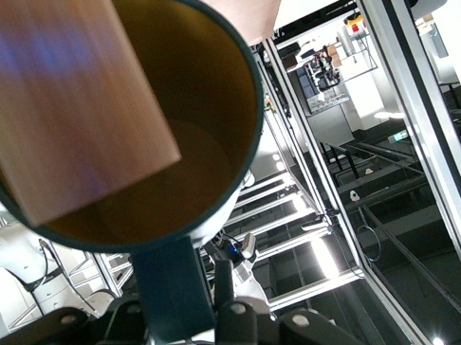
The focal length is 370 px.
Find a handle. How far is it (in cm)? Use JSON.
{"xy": [169, 271], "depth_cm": 10.6}
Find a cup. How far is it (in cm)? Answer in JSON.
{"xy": [196, 60], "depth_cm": 13.1}
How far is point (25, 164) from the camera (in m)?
0.072
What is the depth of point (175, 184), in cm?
17.5
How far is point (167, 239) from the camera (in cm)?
9.8
